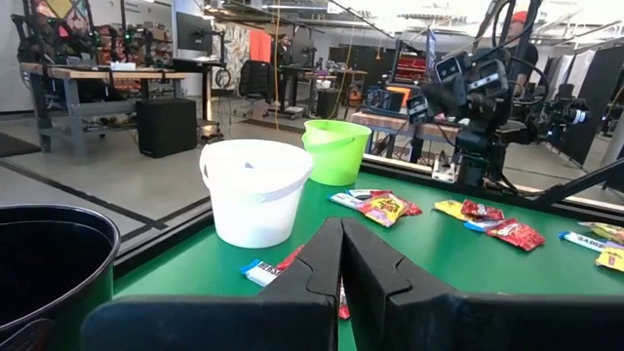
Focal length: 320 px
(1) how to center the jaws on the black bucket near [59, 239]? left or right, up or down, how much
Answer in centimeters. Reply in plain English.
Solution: Shift 21.1 centimeters to the left and 7.4 centimeters down.
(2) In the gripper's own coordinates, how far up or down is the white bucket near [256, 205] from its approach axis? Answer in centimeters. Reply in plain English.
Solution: The TCP, moving up or down in the gripper frame to center on the white bucket near [256, 205], needs to go 10.8 centimeters down.
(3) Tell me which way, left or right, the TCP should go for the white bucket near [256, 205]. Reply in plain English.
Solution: Easy: left.
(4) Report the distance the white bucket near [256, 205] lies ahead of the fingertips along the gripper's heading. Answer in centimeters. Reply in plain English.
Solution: Something like 25.8 centimeters.
